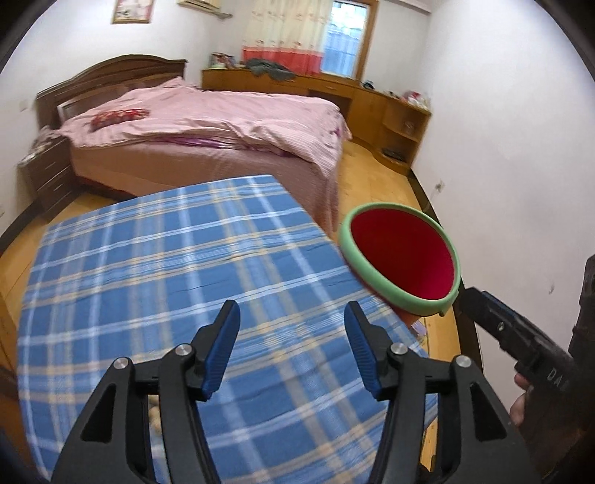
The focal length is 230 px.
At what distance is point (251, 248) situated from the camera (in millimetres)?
332

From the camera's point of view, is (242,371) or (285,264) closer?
(242,371)

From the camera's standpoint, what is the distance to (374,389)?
0.208 feet

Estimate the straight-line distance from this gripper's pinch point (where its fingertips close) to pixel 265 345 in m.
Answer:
0.13

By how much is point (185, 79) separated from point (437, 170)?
3280mm

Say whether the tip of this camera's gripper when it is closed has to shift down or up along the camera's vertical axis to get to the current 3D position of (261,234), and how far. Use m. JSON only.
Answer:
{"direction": "up", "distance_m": 0.053}

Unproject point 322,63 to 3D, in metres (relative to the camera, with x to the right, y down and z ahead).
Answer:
(0.407, -2.677, 2.564)

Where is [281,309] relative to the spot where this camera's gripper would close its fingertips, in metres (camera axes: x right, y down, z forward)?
(-0.016, 0.041, 0.136)

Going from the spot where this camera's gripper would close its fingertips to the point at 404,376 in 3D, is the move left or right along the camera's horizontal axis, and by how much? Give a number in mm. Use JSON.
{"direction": "right", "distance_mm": 36}

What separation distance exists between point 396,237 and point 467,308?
380mm

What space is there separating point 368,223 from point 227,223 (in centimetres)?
27.2

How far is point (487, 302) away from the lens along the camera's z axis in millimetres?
103

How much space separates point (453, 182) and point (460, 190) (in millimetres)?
133

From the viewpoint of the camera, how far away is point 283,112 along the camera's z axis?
1.29 m

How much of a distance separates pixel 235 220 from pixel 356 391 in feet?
1.02

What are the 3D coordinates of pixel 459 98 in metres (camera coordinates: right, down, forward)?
(1.335, -1.190, 1.193)

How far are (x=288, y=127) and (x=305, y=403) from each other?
927 millimetres

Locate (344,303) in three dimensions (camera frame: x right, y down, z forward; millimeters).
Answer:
(65, 74, 286)

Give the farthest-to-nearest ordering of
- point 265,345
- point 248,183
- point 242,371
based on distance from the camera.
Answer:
point 248,183
point 265,345
point 242,371

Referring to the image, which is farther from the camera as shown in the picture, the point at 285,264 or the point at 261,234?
the point at 261,234

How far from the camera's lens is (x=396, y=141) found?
232.1cm

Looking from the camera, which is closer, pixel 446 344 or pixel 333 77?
pixel 446 344

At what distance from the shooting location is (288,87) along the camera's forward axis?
256.5cm

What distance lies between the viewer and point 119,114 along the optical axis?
984mm

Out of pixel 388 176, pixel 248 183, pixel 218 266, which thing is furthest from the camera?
pixel 388 176

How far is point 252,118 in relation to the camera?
1.08m

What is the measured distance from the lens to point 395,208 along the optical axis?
0.44 m
